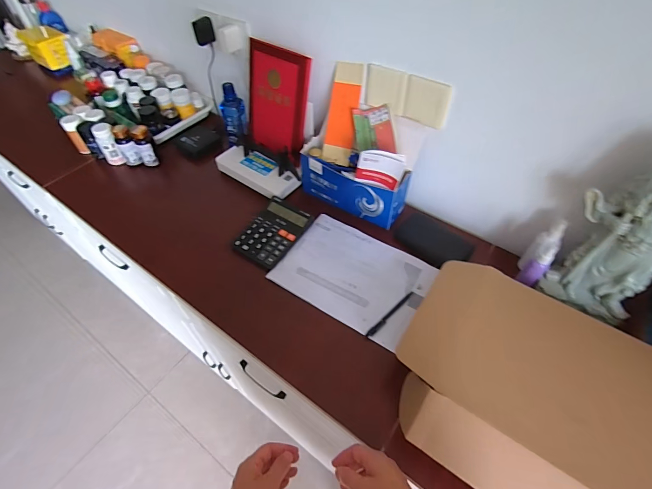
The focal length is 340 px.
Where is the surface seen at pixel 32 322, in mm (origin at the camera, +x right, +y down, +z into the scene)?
(-1319, 351, 1538)

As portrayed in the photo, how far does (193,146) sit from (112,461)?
3.638 feet

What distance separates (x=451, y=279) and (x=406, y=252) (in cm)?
16.9

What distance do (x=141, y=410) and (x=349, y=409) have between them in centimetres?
107.0

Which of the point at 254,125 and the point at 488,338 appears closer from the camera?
the point at 488,338

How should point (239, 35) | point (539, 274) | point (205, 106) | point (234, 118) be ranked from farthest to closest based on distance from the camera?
point (205, 106)
point (234, 118)
point (239, 35)
point (539, 274)

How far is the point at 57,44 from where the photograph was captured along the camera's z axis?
3.941 ft

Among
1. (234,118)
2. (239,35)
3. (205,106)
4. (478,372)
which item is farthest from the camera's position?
(205,106)

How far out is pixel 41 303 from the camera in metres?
1.575

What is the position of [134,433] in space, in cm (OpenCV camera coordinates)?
(-68.5, 67.7, 122.2)

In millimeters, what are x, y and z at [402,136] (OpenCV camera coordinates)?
(161, -228, 722)

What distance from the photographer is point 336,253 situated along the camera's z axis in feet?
2.429

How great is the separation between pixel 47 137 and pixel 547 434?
199.0cm

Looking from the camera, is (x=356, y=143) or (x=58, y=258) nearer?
(x=356, y=143)

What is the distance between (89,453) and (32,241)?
1.095 metres

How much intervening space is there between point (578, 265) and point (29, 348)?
196.4cm

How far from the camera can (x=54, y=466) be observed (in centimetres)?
117.0

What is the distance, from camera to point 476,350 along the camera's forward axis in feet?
1.702

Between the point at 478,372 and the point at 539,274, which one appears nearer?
the point at 478,372

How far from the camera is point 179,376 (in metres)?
1.332

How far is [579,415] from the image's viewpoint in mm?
448

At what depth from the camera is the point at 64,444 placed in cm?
121.8

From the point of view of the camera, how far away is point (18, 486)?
1.127 metres
